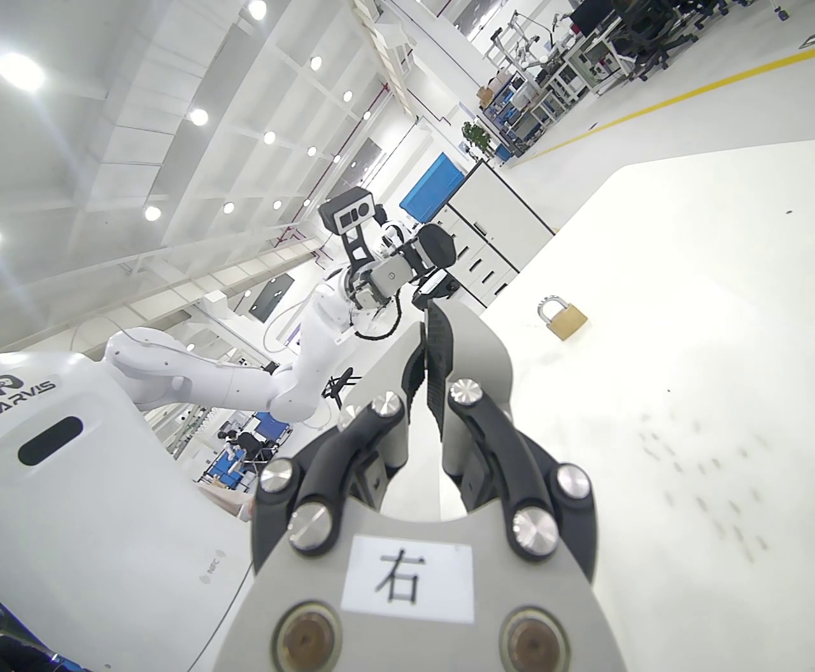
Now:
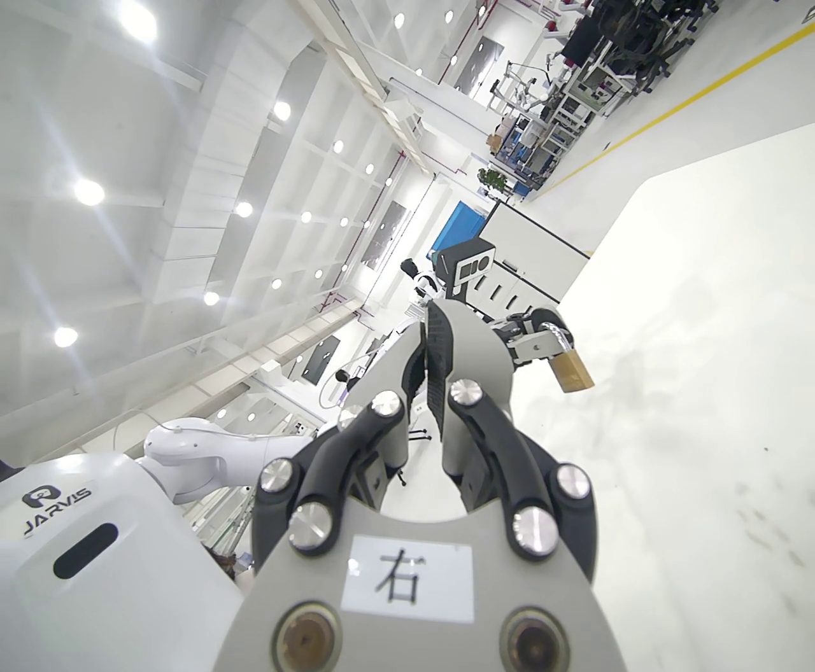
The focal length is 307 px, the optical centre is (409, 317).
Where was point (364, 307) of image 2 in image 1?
[324, 249]
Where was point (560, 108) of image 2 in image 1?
[557, 75]
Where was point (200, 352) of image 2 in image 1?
[137, 271]
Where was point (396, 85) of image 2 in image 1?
[391, 7]
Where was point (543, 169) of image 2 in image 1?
[528, 136]
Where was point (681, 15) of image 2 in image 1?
[692, 9]
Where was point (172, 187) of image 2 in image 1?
[119, 76]
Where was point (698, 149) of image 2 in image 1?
[671, 147]
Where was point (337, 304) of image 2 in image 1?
[295, 241]
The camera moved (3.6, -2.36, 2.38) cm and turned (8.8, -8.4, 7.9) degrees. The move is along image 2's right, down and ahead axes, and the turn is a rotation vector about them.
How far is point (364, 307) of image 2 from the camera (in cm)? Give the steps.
Same point in image 1: (324, 249)
Lens distortion: small
Without the rotation = (324, 249) rotated by (-8.8, 8.4, -7.9) degrees = (367, 307)
Shift in x = 367 - 364 = 3 px, too small to triangulate
Depth by eye ≈ 637.6 cm
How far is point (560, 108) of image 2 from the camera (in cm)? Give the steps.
Same point in image 1: (557, 75)
Lens distortion: too large to triangulate
Depth by eye ≈ 478.3 cm
